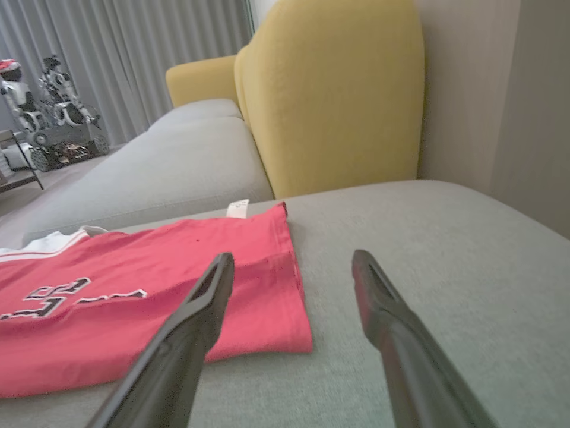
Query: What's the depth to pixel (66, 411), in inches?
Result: around 7.1in
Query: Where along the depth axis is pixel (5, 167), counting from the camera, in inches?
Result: around 109.4in
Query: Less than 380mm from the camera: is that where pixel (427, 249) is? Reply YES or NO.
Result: YES
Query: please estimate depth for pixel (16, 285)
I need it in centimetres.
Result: around 31.9cm
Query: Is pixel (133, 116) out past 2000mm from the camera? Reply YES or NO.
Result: YES
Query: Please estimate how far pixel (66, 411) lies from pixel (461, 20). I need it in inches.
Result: around 26.7in
